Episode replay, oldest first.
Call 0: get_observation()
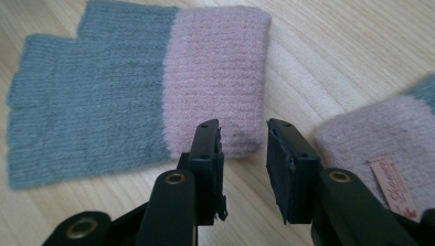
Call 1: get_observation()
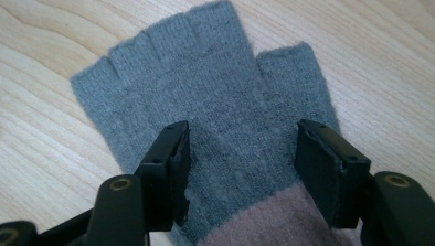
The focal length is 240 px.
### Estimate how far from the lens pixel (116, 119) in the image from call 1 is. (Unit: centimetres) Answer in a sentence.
From the lens, pixel (116, 119) in the image from call 1 is about 10.0 centimeters away.

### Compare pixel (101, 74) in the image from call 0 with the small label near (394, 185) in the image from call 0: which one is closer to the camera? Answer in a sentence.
Pixel (101, 74) in the image from call 0 and the small label near (394, 185) in the image from call 0 differ in depth, and the closer of them is the small label near (394, 185) in the image from call 0.

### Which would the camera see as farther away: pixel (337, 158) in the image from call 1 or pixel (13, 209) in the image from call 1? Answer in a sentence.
Of pixel (337, 158) in the image from call 1 and pixel (13, 209) in the image from call 1, the one sitting further away is pixel (13, 209) in the image from call 1.

